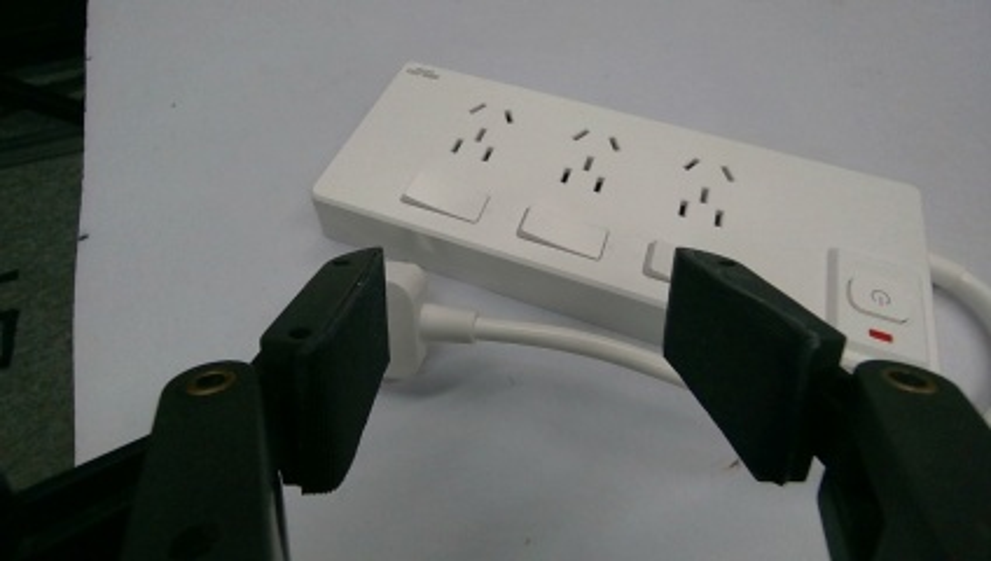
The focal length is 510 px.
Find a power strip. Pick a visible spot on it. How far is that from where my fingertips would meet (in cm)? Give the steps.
Where the fingertips would meet: at (538, 314), depth ≈ 11.4 cm
Power strip: at (517, 188), depth ≈ 18.9 cm
Forward = object depth - fingertip depth = 18.9 - 11.4 = 7.5 cm
Right of the fingertips ≈ -0.1 cm
Down from the fingertips ≈ -4.2 cm
Straight-line distance = sqrt(forward^2 + right^2 + down^2) = sqrt(7.5^2 + (-0.1)^2 + (-4.2)^2) = 8.6 cm
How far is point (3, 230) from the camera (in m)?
1.065
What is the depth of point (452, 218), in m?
0.182
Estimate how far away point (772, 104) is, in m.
0.254
